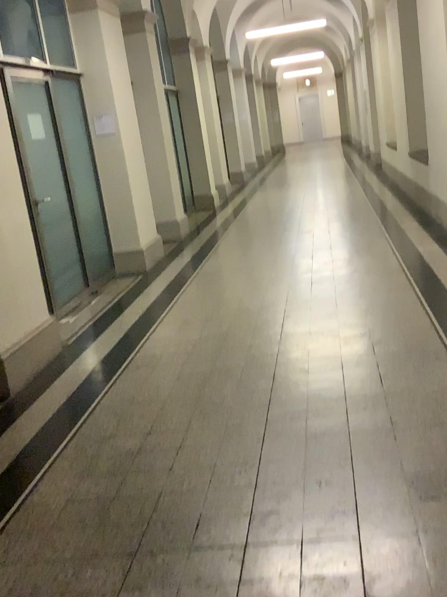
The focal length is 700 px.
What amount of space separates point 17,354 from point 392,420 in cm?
254

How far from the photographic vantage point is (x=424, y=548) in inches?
91.7

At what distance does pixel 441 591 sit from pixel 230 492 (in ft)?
3.22

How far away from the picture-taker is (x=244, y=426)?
3.47 m

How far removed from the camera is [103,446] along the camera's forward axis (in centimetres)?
350

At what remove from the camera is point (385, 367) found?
394cm

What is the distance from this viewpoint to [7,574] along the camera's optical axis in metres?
2.57

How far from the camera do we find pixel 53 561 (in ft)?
8.52

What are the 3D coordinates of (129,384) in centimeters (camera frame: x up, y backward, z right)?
(-52, -431, -57)

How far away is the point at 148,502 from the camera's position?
114 inches

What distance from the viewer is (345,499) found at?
269cm

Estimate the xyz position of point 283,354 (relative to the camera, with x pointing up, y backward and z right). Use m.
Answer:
(-0.35, -4.42, 0.38)

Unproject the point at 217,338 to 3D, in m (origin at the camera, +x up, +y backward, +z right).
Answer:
(-0.28, -4.95, -0.04)

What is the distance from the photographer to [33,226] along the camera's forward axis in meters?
4.99
